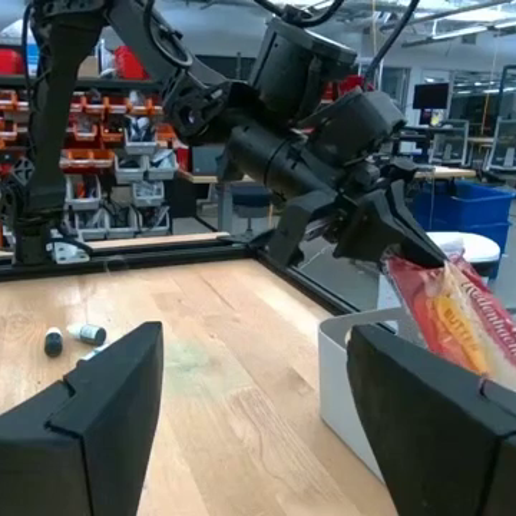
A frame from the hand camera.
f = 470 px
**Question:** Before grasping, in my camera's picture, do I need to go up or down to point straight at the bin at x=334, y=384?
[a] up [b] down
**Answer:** [b]

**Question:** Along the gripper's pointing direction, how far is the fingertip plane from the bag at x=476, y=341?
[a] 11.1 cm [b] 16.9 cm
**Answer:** [b]

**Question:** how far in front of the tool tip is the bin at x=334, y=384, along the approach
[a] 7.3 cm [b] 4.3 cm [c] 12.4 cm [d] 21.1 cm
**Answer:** [d]

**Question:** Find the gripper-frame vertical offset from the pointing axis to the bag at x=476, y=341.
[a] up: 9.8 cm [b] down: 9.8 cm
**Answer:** [b]

